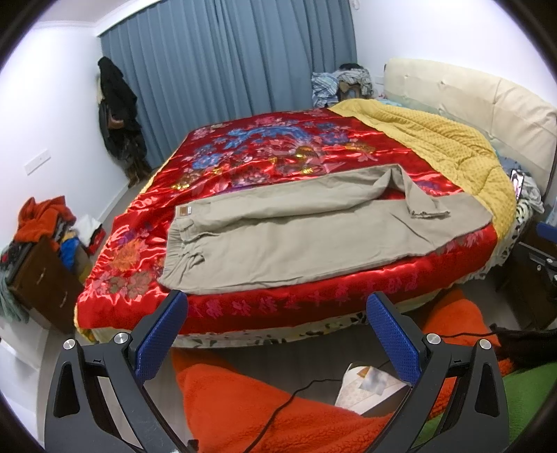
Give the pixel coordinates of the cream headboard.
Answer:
(480, 98)

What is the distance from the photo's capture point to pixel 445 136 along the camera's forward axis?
75.5 cm

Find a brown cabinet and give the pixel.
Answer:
[45, 275]

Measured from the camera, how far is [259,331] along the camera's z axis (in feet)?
1.36

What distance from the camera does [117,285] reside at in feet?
1.40

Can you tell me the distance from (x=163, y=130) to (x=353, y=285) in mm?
2842

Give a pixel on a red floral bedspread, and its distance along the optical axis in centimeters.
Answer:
(279, 150), 94.5 centimeters

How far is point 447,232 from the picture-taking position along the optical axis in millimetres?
391

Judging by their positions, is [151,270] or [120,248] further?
[120,248]

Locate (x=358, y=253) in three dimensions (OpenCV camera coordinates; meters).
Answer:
(0.168, 0.047, 0.411)

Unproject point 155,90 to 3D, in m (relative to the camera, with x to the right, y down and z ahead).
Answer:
(-1.468, -1.720, 1.907)

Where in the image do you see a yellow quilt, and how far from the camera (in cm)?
(449, 146), 72.1 cm

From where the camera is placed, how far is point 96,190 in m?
1.69

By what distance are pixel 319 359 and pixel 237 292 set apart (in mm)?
499

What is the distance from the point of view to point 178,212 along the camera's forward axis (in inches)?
22.56

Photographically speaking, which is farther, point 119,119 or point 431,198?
point 119,119

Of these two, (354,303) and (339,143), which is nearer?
(354,303)

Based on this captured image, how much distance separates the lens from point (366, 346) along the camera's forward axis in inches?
25.97

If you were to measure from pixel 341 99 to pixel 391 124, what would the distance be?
1.38 metres

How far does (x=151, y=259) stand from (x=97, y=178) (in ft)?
7.02

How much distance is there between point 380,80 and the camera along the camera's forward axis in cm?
172.8
